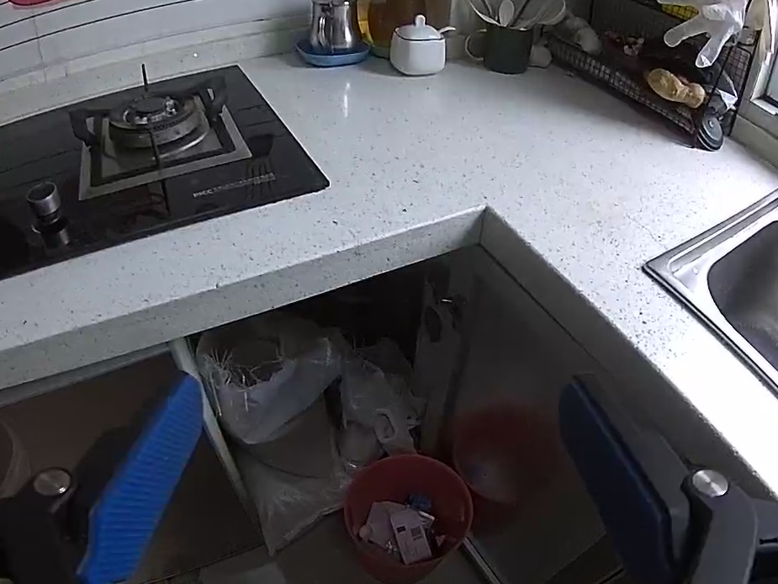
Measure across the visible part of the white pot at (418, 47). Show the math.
Actual size ~ 8.9 cm
Edges: (392, 39), (445, 53)
Size in pixels = sqrt((445 - 392)**2 + (53 - 39)**2) = 55 px
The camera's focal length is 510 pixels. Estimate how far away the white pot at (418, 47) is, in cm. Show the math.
Depth = focal length * actual size / size in pixels = 510 * 8.9 / 55 = 82.5 cm
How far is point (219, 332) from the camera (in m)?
0.69
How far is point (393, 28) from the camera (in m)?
0.86
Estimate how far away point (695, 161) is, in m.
0.64
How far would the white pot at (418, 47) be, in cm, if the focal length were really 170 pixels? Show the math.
Depth = focal length * actual size / size in pixels = 170 * 8.9 / 55 = 27.5 cm
